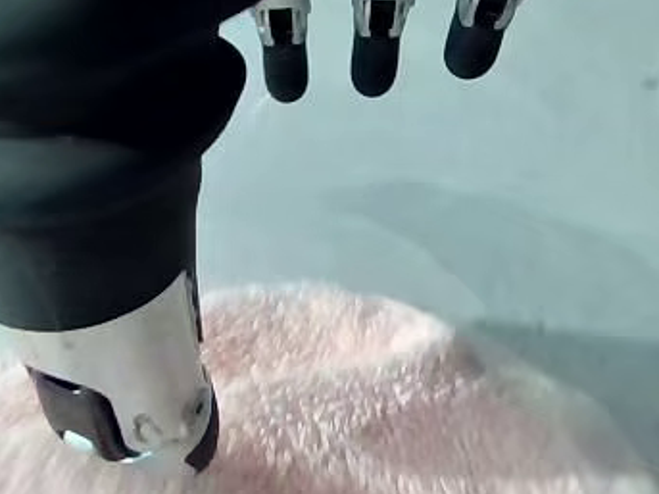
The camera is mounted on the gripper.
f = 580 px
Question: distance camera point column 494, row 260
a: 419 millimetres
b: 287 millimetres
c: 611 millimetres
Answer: b

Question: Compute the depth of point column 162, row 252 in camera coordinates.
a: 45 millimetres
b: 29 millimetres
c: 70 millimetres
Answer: c

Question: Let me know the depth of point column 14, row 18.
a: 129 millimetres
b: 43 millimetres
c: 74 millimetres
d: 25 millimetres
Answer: b

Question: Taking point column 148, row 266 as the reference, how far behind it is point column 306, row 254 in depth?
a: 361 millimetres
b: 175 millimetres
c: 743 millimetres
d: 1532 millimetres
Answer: b

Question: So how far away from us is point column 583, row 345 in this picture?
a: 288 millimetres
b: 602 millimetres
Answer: a

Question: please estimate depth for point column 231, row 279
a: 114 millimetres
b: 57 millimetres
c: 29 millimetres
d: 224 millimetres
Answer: d

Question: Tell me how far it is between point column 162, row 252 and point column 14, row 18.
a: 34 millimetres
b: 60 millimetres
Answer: a

